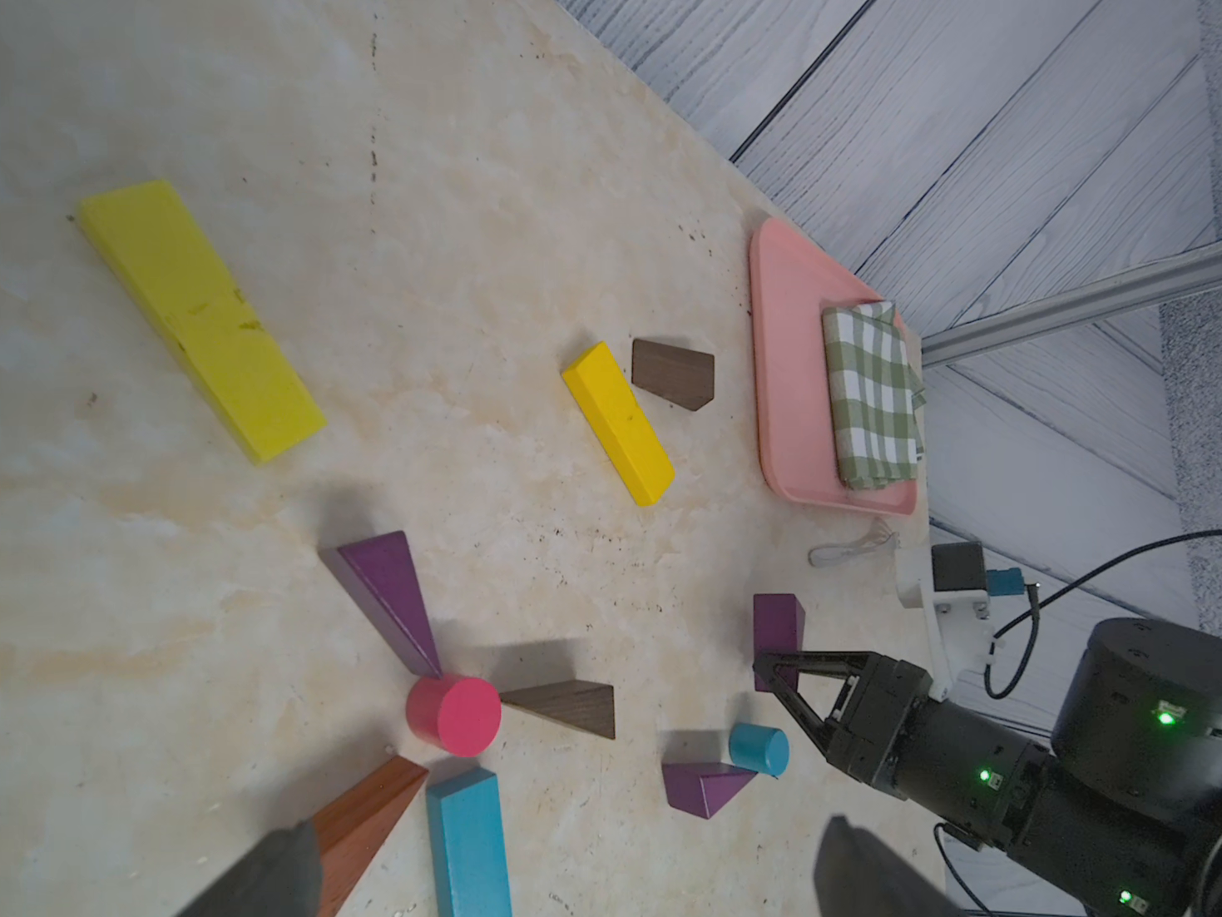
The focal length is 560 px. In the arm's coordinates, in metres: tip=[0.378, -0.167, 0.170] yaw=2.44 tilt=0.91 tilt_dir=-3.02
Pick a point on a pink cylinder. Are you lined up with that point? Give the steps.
Pink cylinder: pixel (452, 705)
Spot straight below the gripper: (284, 721)
Gap right in the picture ≈ 0.054 m
Gap up in the picture ≈ 0.004 m
Picture right, in the arm's axes = (cos(yaw), sin(yaw)) = (cos(2.44), sin(2.44)) = (-0.764, 0.645)
Picture up, in the arm's axes = (-sin(yaw), cos(yaw)) = (-0.645, -0.764)
Move = gap right × picture right + gap up × picture up = 0.054 × (-0.764, 0.645) + 0.004 × (-0.645, -0.764) = (-0.044, 0.032) m
Goal = tip + move = (0.378, -0.167) + (-0.044, 0.032) = (0.334, -0.135) m
Distance to move = √((-0.044)² + 0.032²) = 0.054 m
Lined up (within 0.02 m)? 0.054 ≥ 0.02, so no
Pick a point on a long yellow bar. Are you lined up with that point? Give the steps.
Long yellow bar: pixel (141, 230)
Spot straight below the gripper: (284, 721)
Gap right in the picture ≈ -0.059 m
Gap up in the picture ≈ 0.155 m
Picture right, in the arm's axes = (cos(yaw), sin(yaw)) = (cos(2.44), sin(2.44)) = (-0.764, 0.645)
Picture up, in the arm's axes = (-sin(yaw), cos(yaw)) = (-0.645, -0.764)
Move = gap right × picture right + gap up × picture up = -0.059 × (-0.764, 0.645) + 0.155 × (-0.645, -0.764) = (-0.055, -0.156) m
Goal = tip + move = (0.378, -0.167) + (-0.055, -0.156) = (0.323, -0.323) m
Distance to move = √((-0.055)² + (-0.156)²) = 0.165 m
Lined up (within 0.02 m)? 0.165 ≥ 0.02, so no
